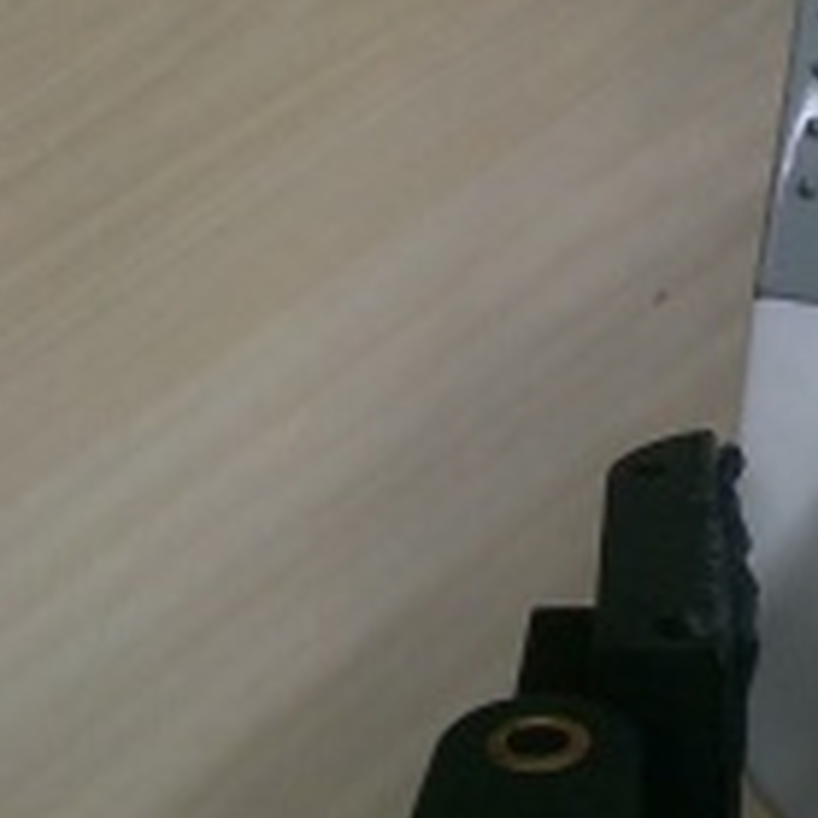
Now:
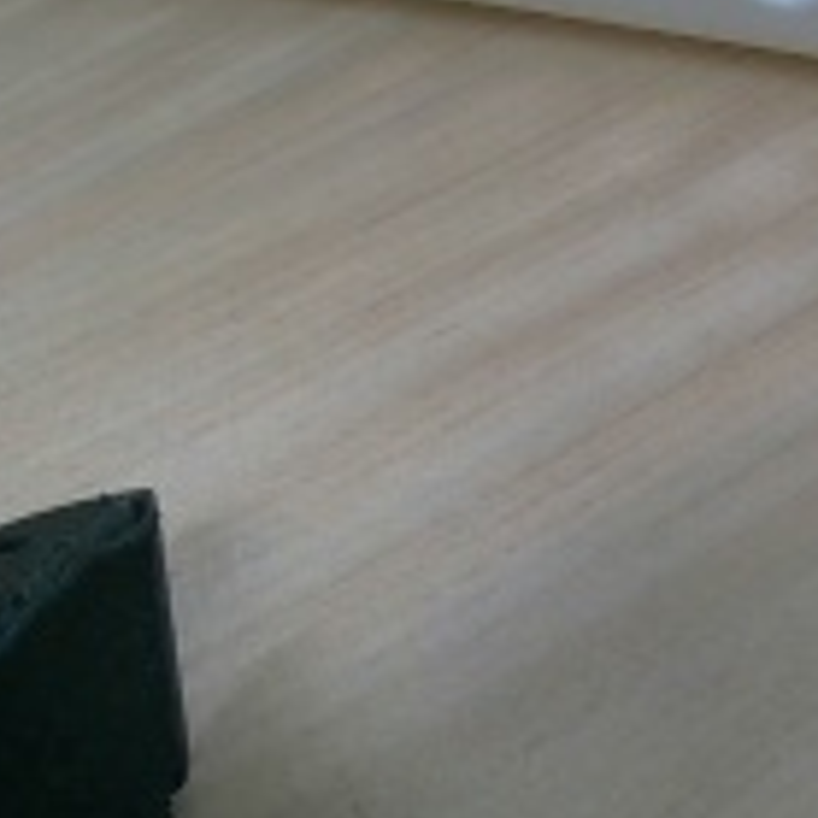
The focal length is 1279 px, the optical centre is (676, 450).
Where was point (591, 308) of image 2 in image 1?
out of view
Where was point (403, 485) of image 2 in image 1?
out of view
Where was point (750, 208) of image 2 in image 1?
out of view
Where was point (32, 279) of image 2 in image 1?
out of view
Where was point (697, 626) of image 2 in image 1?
out of view
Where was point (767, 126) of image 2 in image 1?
out of view
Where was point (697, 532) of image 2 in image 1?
out of view
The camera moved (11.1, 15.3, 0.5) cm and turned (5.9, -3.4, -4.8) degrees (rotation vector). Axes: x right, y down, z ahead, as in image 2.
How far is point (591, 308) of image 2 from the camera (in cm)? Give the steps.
Same point in image 1: out of view, so can't triangulate
Depth ≈ 11.5 cm
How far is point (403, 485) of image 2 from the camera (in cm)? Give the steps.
Same point in image 1: out of view, so can't triangulate
Depth ≈ 10.8 cm
